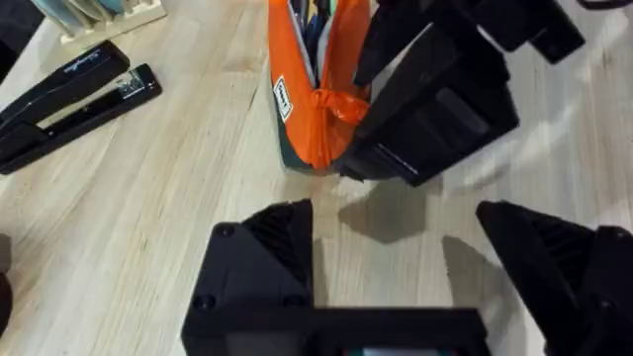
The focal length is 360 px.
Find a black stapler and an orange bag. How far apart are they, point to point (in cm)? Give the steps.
Black stapler: pixel (30, 141), depth ≈ 36.6 cm
Orange bag: pixel (321, 112), depth ≈ 26.3 cm
Difference in the image plane ≈ 29.5 cm
Depth difference = 36.6 − 26.3 = 10.3 cm
Straight-line distance = √(difference in the image plane² + depth difference²) = √(29.5² + 10.3²) = 31.2 cm
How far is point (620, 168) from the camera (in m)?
0.298
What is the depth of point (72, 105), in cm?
36.7
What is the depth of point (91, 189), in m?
0.355
